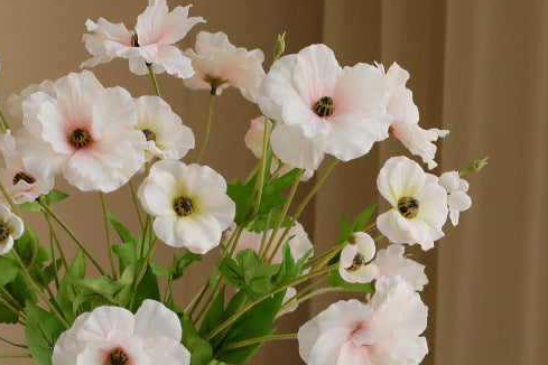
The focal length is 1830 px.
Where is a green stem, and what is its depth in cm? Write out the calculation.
Pixel: (207, 125)
Endpoints: (198, 161), (214, 89)
Size in the image = √((214 − 198)² + (161 − 89)²) = 74 px
Real size ≈ 5.0 cm
Depth = focal length × real size ÷ size in the image = 1830 × 5.0 ÷ 74 = 123.6 cm
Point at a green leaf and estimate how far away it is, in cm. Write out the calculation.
Pixel: (248, 330)
Endpoints: (221, 361), (280, 295)
Size in the image = √((280 − 221)² + (361 − 295)²) = 89 px
Real size ≈ 5.9 cm
Depth = focal length × real size ÷ size in the image = 1830 × 5.9 ÷ 89 = 121.3 cm
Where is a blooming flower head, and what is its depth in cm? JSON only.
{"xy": [122, 364], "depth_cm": 110.7}
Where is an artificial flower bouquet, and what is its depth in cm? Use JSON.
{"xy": [159, 228], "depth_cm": 111.5}
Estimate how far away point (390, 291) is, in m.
1.126
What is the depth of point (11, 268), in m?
1.179
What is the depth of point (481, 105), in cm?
161.4
